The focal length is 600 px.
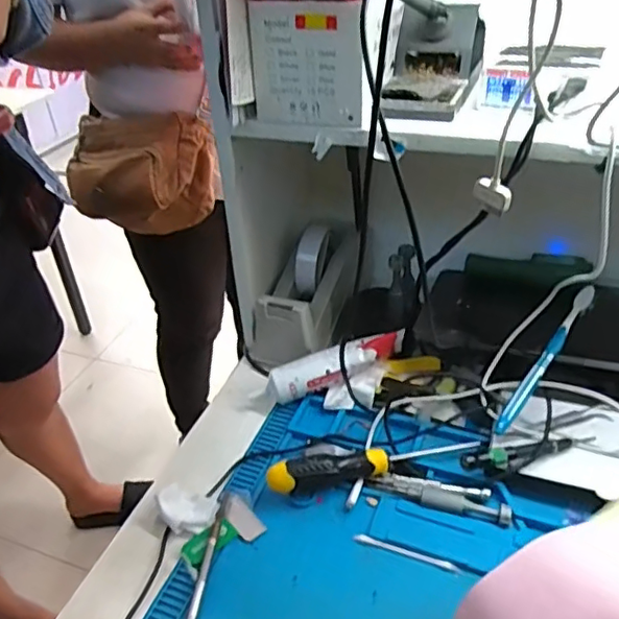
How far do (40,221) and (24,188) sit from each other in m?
0.074

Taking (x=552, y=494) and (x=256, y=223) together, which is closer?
(x=552, y=494)

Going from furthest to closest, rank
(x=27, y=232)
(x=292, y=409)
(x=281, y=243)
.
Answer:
(x=27, y=232) > (x=281, y=243) > (x=292, y=409)

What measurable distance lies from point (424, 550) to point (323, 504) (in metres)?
0.092

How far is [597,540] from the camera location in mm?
382

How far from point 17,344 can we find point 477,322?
0.648m

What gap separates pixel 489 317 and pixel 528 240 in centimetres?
9.9

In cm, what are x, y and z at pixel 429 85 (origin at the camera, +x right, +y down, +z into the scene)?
(10.3, -19.2, 51.9)

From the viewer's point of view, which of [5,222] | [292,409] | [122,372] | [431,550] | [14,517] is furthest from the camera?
[122,372]

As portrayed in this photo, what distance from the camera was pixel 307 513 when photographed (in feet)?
1.685

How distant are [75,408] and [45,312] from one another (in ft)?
3.277

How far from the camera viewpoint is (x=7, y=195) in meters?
0.797

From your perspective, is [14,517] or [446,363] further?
[14,517]

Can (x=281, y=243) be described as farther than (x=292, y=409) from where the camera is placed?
Yes

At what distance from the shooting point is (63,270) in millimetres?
1662

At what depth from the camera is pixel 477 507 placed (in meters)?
0.495

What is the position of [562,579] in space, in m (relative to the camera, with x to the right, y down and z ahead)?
(0.153, 0.164, 0.365)

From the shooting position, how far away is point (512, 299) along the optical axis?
2.303 ft

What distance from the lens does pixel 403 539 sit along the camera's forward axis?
48.7 cm

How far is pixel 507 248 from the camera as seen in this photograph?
702mm

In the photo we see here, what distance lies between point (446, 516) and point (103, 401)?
5.002 ft

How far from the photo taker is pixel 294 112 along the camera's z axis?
20.10 inches

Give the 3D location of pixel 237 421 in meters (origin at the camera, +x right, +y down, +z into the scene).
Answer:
(-0.074, 0.114, 0.613)
